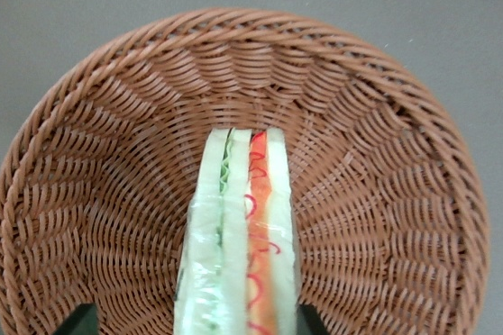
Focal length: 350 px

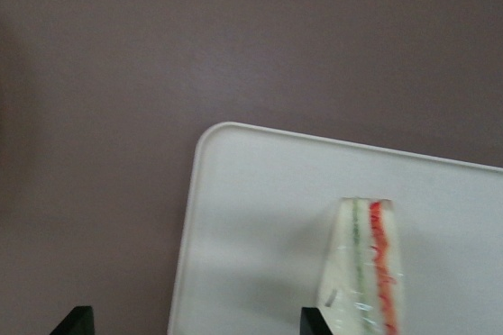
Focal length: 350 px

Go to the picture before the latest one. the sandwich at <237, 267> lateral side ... right
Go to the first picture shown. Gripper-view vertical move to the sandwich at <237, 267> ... up
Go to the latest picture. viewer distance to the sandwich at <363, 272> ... 13.1 in
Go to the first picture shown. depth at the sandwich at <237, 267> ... 6.3 in
